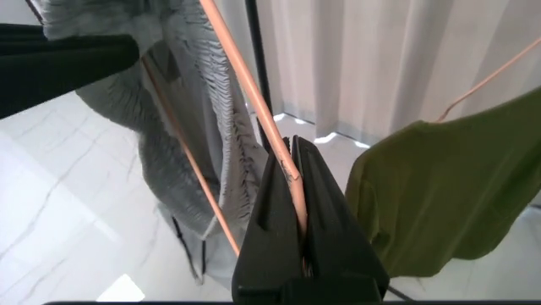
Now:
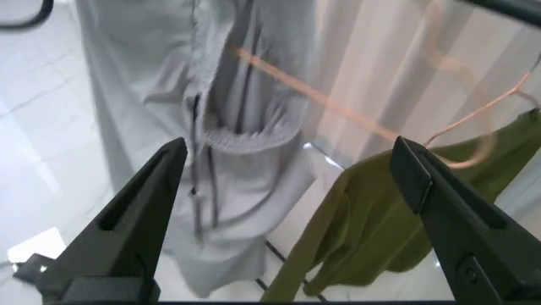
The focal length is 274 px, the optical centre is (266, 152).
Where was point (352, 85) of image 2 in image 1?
[360, 63]
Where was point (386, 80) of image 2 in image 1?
[395, 47]
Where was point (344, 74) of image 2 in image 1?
[349, 55]
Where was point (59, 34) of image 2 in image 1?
[77, 100]
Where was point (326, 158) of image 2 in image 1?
[356, 142]
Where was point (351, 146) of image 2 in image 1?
[378, 124]
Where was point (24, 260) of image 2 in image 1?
out of view
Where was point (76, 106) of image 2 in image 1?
[108, 162]
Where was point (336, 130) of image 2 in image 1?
[357, 112]
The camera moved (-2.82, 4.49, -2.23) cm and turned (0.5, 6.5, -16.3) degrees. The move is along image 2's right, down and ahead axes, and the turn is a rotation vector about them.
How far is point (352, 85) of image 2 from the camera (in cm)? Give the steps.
Same point in image 1: (360, 63)
Lens distortion: small
With the camera's turn undone = (360, 63) rotated by (-0.5, -6.5, 16.3) degrees = (346, 93)
Shift in y = 93 - 85 = 8 px, too small to triangulate
Depth ~ 135.5 cm
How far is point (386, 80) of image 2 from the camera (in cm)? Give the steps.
Same point in image 1: (395, 47)
Lens distortion: small
With the camera's turn undone = (395, 47) rotated by (-0.5, -6.5, 16.3) degrees = (381, 89)
Shift in y = 89 - 80 = 9 px, too small to triangulate
Depth ~ 120.7 cm
